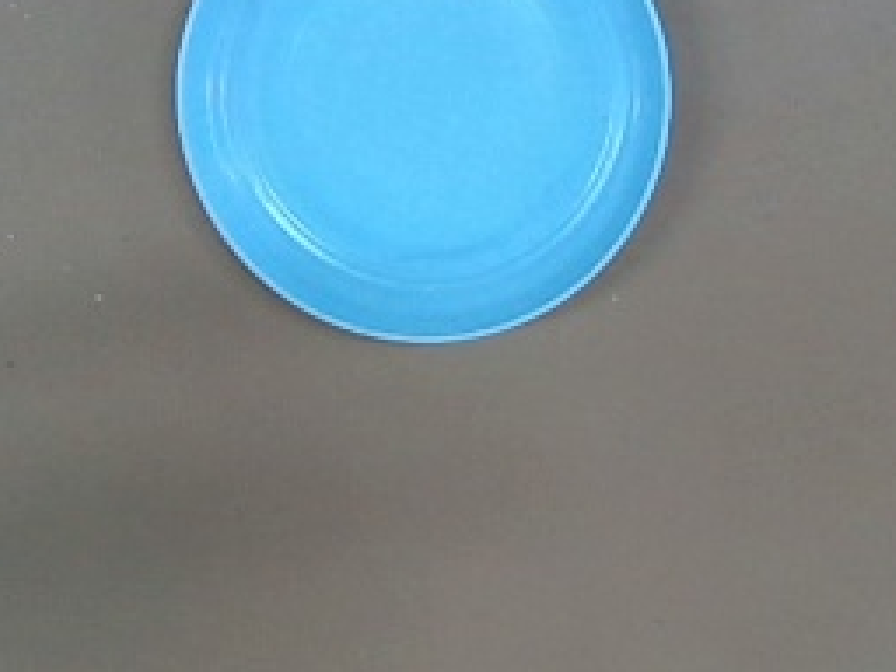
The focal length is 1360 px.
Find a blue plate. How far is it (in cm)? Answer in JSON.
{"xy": [425, 96], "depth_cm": 56.0}
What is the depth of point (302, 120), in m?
0.562
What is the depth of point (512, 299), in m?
0.565
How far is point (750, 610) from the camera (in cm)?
60.7
